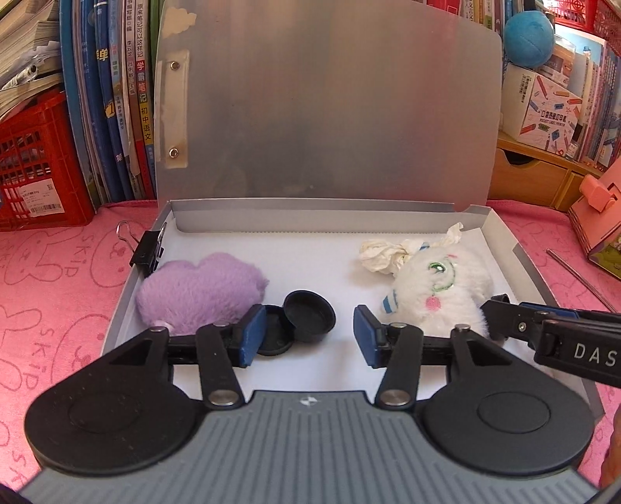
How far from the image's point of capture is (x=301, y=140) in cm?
22.6

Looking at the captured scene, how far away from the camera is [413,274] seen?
0.168 meters

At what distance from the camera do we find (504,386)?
0.055 m

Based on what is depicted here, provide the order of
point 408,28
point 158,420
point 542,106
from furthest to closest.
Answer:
point 542,106
point 408,28
point 158,420

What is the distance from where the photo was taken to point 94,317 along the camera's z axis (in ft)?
0.526

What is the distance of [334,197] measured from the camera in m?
0.248

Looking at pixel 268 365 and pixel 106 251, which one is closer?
pixel 268 365

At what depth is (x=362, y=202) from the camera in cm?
23.0

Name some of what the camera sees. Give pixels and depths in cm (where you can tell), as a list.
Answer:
- white plush toy (434,295): 15.8 cm
- black binder clip (149,248): 17.0 cm
- box lid (329,105): 21.6 cm
- red crate (35,155)
- purple plush cloud (202,291): 14.5 cm
- open grey file box (500,240): 22.8 cm

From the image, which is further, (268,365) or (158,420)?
(268,365)

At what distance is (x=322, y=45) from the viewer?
0.194 metres

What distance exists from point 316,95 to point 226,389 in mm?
216

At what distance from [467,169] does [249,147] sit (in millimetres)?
200

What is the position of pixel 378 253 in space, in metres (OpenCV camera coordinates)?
(0.047, 0.007, 0.199)

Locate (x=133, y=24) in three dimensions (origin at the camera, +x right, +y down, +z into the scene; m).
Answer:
(-0.147, -0.183, 0.154)

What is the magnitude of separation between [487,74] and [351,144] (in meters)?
0.159

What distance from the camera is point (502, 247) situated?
22.6 centimetres

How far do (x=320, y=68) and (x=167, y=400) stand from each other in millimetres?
235
